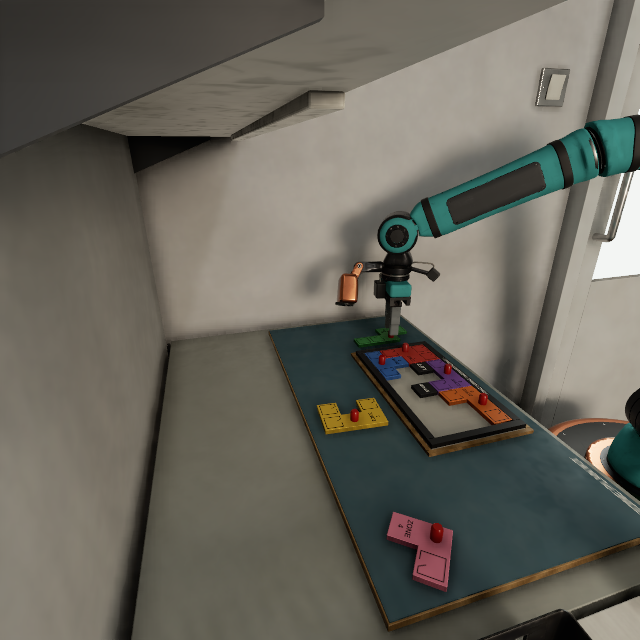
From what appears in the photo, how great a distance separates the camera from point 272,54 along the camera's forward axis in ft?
0.490

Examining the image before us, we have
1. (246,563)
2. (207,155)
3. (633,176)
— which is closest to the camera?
(246,563)

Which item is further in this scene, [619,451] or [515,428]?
[619,451]

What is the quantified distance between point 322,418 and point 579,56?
113.6 centimetres

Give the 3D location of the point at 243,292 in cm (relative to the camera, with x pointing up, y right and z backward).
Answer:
(7.0, -19.5, -99.4)

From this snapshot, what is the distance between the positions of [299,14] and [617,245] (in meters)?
1.537

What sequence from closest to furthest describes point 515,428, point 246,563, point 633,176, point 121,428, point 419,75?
point 246,563
point 121,428
point 515,428
point 419,75
point 633,176

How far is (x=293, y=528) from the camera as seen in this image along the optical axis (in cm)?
48.5

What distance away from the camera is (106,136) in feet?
1.956

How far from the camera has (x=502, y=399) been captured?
0.715 metres

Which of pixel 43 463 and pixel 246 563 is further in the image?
pixel 246 563

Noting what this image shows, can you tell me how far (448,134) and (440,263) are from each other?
0.338 metres

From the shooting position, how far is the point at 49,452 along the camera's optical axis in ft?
0.939

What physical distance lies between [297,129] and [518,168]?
0.475 metres

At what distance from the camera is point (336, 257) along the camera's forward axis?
3.377 feet

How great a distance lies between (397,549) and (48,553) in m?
0.343

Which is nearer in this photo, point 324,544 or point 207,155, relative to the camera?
point 324,544

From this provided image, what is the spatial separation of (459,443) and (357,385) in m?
0.224

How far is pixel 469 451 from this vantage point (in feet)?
1.939

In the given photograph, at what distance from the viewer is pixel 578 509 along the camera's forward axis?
0.494 metres

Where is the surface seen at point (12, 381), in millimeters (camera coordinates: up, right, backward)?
(-39, -196, -248)

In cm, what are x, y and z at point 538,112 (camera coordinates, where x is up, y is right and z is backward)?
(55.2, 58.1, -103.6)

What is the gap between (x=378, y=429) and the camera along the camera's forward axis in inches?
25.17
